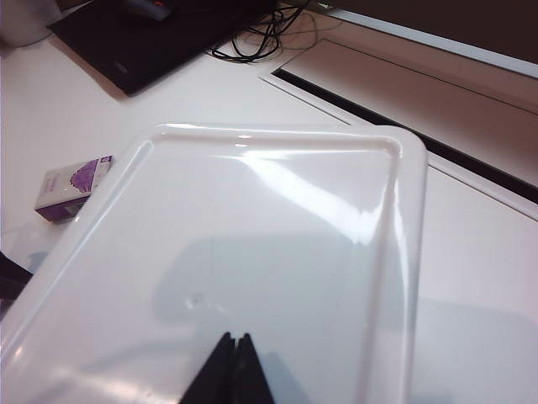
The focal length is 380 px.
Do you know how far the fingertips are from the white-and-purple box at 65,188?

Roughly 0.357 metres.

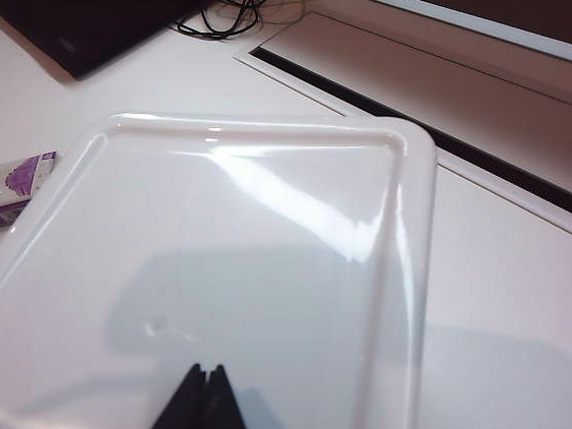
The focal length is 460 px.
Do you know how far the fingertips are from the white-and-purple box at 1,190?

Roughly 0.355 metres.

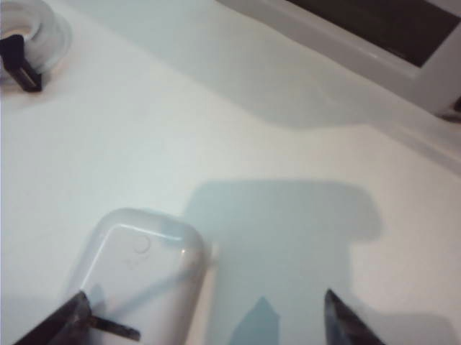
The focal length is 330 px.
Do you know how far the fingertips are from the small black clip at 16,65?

Roughly 0.132 metres.

